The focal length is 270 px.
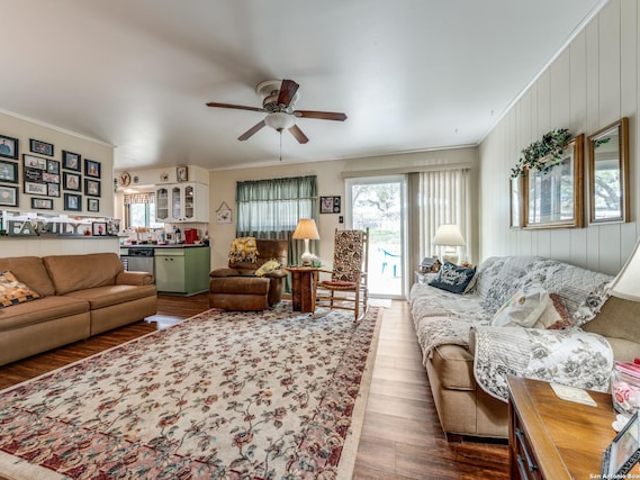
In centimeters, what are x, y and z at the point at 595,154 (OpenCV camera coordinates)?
(173, -54, 165)

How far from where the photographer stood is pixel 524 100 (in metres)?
2.52

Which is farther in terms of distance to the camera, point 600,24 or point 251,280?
point 251,280

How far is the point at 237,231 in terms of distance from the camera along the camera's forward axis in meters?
5.31

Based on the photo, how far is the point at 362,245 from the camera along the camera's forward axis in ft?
12.6

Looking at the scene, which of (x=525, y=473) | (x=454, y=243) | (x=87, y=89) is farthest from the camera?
(x=454, y=243)

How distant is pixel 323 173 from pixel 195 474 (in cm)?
426

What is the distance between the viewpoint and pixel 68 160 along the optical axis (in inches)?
140

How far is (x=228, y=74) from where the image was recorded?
225 centimetres

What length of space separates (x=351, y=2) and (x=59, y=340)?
3652 mm

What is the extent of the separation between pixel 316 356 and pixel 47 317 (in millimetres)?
2468

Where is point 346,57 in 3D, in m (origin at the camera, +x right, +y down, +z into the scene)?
(0.21, -1.39, 2.06)

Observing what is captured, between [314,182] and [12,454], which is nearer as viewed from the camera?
[12,454]

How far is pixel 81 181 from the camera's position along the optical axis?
146 inches

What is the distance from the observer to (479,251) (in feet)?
13.2

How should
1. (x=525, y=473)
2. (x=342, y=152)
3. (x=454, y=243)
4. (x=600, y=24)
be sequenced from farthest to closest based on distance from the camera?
(x=342, y=152) → (x=454, y=243) → (x=600, y=24) → (x=525, y=473)

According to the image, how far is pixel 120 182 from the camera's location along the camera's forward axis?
572 centimetres

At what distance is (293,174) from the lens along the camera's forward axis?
16.4 feet

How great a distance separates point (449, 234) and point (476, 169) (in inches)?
52.3

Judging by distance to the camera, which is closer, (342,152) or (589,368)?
(589,368)

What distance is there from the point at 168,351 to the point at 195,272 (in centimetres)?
276

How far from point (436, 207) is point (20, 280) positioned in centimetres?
515

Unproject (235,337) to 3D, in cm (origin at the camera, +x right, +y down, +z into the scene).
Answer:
(-87, 101, 282)
